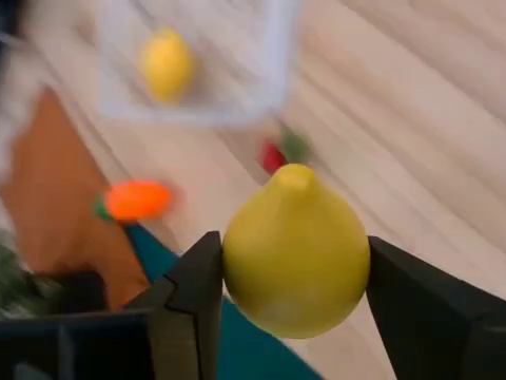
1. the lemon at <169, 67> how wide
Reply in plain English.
About 0.05 m.
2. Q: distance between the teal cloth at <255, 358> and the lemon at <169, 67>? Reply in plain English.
0.26 m
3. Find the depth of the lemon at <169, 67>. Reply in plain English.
It's 0.29 m away.
